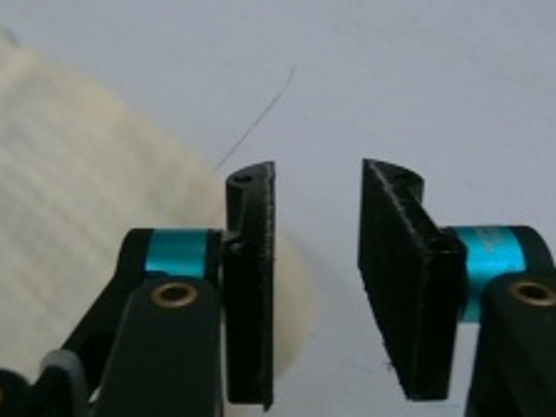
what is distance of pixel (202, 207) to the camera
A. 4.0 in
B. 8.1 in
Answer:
B. 8.1 in
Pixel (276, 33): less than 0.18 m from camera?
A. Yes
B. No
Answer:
B. No
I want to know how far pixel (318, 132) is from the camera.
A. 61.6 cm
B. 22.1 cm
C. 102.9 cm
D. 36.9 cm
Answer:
B. 22.1 cm
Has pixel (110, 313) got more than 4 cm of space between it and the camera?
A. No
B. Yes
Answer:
B. Yes
